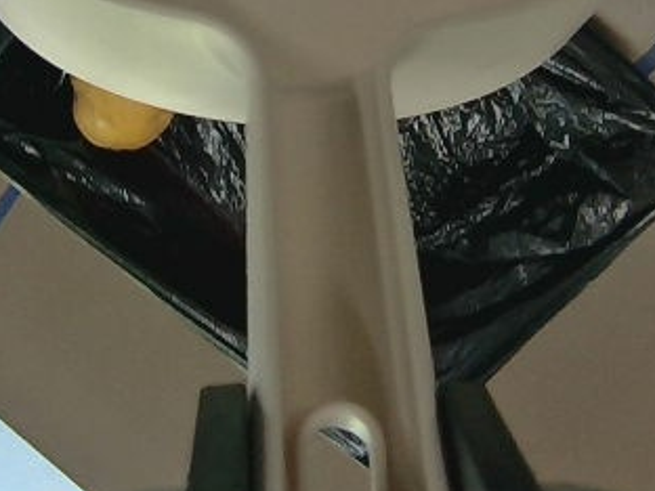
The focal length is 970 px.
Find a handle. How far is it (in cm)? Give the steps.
Location: (339, 340)
Edge pixels: (247, 351), (427, 337)
Span in pixels = sqrt((427 - 247)**2 + (351 - 337)**2) = 181 px
Real span ~ 2.8 cm
Depth = focal length * real span / span in pixels = 970 * 2.8 / 181 = 15.0 cm
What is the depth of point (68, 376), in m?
0.689
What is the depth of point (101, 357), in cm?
67.7
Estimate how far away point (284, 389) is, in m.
0.151
